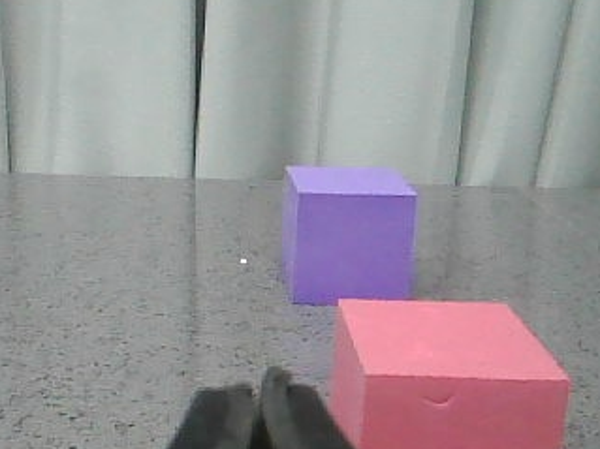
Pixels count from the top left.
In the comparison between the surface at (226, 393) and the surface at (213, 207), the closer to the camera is the surface at (226, 393).
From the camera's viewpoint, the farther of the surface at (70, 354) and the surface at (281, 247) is the surface at (281, 247).
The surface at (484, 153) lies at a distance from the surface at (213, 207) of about 237 mm.
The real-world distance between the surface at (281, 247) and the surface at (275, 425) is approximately 467 mm.
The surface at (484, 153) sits 752 mm from the camera.
